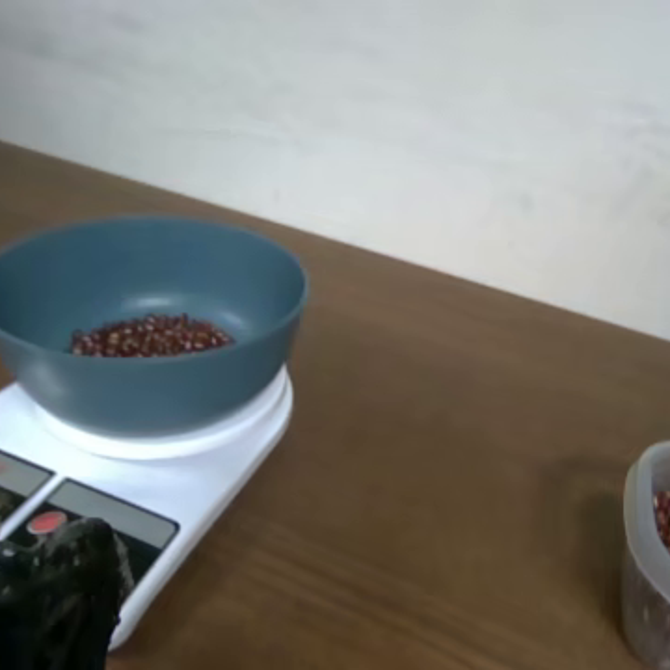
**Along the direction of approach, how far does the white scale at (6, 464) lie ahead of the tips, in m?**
Moving straight along its axis, the tool tip reaches the level of the white scale at (6, 464) after 0.174 meters.

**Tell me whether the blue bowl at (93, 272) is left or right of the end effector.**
Aligning the TCP with the blue bowl at (93, 272) requires a shift to the left.

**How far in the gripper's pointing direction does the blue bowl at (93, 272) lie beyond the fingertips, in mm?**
Counting only the direction the gripper points, the blue bowl at (93, 272) is ahead of the jaw tips by 286 millimeters.

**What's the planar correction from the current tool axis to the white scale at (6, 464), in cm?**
The in-plane displacement from the gripper axis to the white scale at (6, 464) amounts to 20.7 centimeters left and 11.5 centimeters down.

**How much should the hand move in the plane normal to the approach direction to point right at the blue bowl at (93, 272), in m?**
To line the gripper up with the blue bowl at (93, 272) in its own frame, it should move 0.203 meters left and 0.051 meters down.

